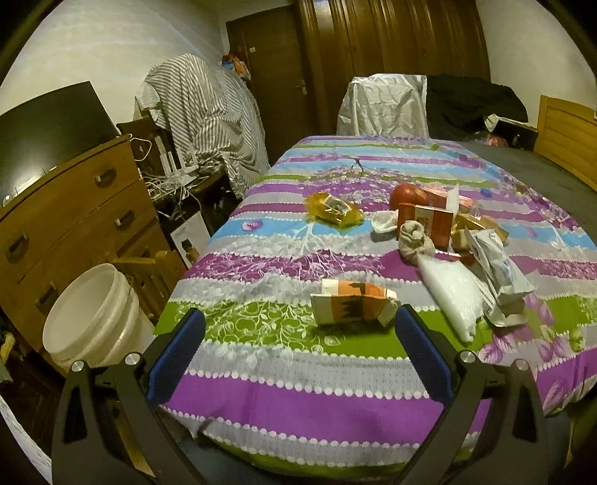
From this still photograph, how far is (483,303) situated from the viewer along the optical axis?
0.185 m

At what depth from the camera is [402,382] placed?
6.18 inches

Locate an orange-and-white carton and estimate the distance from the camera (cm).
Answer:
[353,306], 20.7 cm

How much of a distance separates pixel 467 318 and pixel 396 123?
158.4 centimetres

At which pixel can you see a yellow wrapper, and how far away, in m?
(333, 210), 0.386 m

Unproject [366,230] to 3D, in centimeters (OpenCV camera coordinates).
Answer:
(10.8, -2.9, 36.6)

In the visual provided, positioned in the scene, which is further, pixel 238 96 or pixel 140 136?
pixel 238 96

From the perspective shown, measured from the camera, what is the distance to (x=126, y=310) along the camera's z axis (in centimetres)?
28.9

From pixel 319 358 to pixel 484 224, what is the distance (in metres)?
0.316

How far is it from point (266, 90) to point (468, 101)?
2.027m

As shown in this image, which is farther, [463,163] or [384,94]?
[384,94]

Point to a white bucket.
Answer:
(93, 317)

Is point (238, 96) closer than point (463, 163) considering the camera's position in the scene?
No

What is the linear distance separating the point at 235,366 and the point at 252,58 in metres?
2.855

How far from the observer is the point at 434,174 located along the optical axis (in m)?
0.594

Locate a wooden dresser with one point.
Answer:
(71, 224)

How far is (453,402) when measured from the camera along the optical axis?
0.143 feet

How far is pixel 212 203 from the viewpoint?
3.828ft

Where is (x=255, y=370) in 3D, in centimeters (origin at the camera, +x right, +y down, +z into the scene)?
(-4.2, 11.1, 18.5)

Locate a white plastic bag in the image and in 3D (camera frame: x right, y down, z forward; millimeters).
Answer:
(453, 295), at (159, 49, 197)

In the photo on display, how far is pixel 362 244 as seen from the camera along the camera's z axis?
330 mm

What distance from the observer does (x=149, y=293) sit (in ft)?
1.363

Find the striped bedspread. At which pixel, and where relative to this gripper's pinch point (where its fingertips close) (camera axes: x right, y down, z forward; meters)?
(284, 403), offset (-0.014, 0.095, 0.029)
